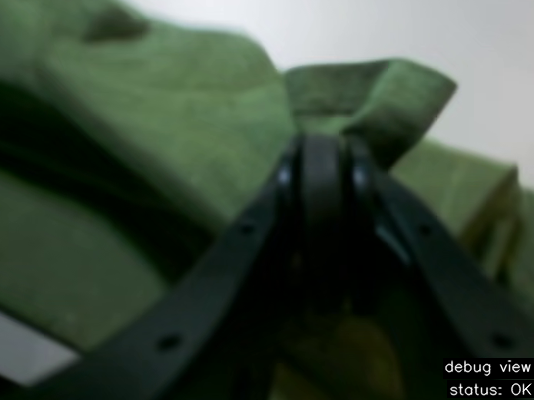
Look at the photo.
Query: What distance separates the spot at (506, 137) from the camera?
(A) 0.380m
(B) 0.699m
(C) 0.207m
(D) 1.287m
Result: C
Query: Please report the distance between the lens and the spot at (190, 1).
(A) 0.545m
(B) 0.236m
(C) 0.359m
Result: B
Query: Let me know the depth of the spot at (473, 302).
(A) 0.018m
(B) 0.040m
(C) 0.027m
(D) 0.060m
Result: D
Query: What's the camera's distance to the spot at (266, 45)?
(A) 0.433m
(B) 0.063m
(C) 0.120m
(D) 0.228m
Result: D
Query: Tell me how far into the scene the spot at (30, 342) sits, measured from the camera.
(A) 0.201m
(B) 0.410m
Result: A
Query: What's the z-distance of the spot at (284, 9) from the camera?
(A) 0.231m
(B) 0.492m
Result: A
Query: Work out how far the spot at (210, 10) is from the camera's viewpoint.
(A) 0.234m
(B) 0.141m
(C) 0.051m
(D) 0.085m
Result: A
